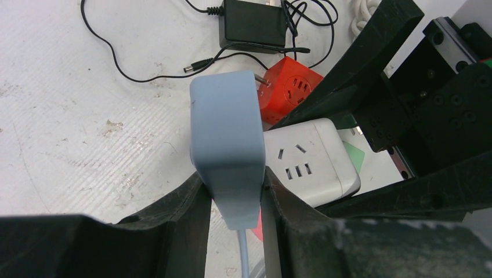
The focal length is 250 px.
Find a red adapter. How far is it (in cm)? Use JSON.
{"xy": [292, 79], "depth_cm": 25.2}
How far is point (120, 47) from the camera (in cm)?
26.0
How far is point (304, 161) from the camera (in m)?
0.16
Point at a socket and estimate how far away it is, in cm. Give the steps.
Pixel: (308, 159)
Endpoints: (296, 124), (324, 203)
Size in pixels = sqrt((324 - 296)^2 + (203 - 124)^2) = 84 px
Physical size ≈ 5.5 cm
Depth = focal length * physical size / size in pixels = 250 * 5.5 / 84 = 16.4 cm
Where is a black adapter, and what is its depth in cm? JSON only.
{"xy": [252, 21], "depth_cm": 27.0}
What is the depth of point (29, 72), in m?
0.24
